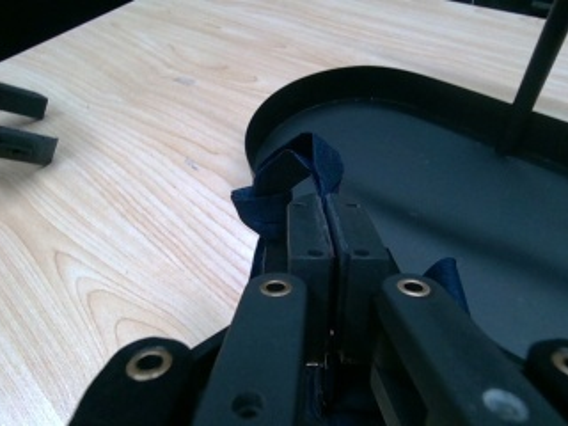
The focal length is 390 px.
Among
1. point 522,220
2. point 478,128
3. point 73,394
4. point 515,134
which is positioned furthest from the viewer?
point 478,128

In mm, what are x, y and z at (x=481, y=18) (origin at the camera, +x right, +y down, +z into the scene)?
(204, -200, 391)

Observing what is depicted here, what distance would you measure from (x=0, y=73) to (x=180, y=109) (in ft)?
0.811

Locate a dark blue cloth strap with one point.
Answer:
[288,183]

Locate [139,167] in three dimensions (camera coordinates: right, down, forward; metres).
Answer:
(-0.111, -0.035, 0.299)

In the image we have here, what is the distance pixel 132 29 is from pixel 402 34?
317 mm

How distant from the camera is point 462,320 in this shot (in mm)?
62

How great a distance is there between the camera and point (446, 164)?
0.852ft

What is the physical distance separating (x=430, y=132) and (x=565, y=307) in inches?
5.73

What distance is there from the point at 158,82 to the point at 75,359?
0.270 m

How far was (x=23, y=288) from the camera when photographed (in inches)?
9.32

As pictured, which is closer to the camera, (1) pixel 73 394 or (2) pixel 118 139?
(1) pixel 73 394

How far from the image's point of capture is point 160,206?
269 mm

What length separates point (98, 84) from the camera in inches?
15.41

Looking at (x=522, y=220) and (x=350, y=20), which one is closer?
(x=522, y=220)

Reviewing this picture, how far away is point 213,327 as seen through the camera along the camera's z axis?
0.206 m

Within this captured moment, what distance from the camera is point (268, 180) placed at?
0.525 feet

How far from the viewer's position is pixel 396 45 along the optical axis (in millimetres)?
375
